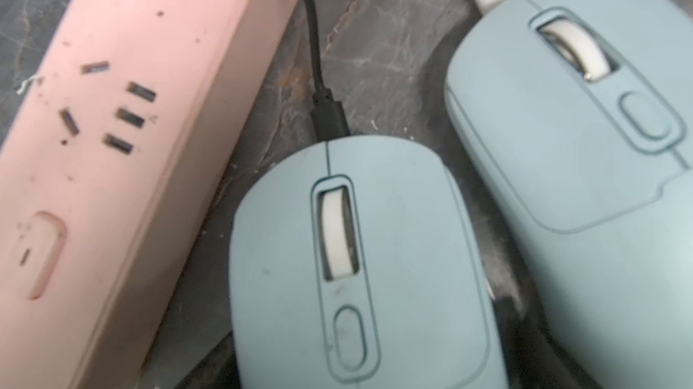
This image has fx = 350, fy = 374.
> gripper-frame offset to the smaller wireless mouse at (356, 283)? Answer in a sentence.
The smaller wireless mouse at (356, 283) is 0.5 centimeters left, 3.4 centimeters up and 1.2 centimeters back.
